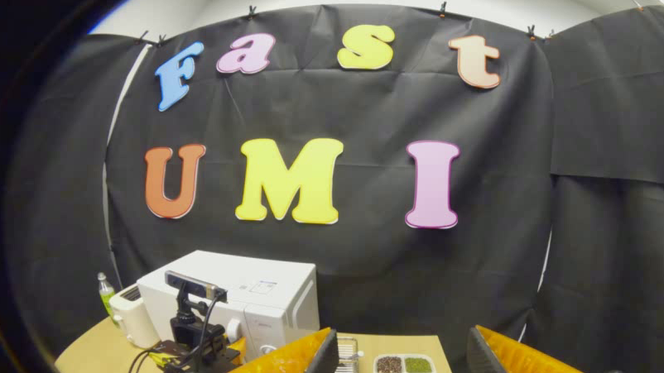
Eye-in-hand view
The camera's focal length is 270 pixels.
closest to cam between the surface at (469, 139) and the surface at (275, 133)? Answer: surface at (469, 139)
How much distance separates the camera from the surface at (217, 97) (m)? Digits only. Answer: 0.854
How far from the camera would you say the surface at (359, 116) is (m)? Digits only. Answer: 0.808
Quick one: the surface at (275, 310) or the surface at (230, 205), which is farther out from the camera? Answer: surface at (230, 205)
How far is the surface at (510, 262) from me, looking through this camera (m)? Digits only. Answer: 0.687
